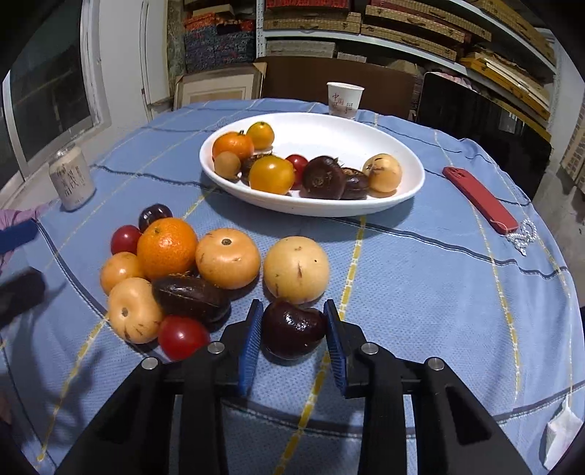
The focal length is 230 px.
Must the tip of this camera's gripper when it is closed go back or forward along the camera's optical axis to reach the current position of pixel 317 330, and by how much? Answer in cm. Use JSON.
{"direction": "back", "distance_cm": 2.5}

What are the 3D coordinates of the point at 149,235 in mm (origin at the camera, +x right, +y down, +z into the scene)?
(-95, -9, 127)

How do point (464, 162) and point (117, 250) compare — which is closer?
point (117, 250)

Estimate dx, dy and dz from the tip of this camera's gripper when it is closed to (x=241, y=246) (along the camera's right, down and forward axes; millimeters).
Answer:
(-33, -38, 5)

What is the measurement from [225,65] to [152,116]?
586 millimetres

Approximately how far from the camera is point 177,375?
65mm

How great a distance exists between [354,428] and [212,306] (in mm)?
102

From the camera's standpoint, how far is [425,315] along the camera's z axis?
13.5cm

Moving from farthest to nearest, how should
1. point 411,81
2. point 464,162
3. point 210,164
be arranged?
point 411,81 > point 464,162 > point 210,164

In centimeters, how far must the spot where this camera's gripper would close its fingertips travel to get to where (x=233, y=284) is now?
4.1

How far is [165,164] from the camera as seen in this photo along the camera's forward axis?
271 millimetres

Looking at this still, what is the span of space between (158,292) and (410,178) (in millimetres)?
245

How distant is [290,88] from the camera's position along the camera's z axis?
1019 mm

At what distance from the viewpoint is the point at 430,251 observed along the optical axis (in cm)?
17.6

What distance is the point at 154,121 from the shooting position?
423 mm

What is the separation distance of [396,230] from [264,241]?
11.9 cm

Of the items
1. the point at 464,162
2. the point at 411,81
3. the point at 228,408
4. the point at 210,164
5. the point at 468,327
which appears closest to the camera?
the point at 228,408

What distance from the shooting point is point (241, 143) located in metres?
0.212

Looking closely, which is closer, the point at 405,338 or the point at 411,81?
the point at 405,338

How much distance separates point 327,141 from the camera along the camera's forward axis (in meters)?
0.301

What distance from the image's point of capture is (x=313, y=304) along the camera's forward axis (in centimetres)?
14.1

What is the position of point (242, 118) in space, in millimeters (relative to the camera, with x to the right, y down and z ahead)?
(-107, -274, 406)

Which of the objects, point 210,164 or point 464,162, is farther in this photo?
point 464,162

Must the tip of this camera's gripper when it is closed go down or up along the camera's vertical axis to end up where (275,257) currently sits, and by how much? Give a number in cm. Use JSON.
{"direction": "up", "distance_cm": 3.2}

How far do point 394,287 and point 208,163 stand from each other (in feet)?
0.647

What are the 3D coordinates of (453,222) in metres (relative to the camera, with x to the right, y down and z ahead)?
(0.180, -0.030, 0.207)

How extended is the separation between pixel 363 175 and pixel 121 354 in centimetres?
24.5
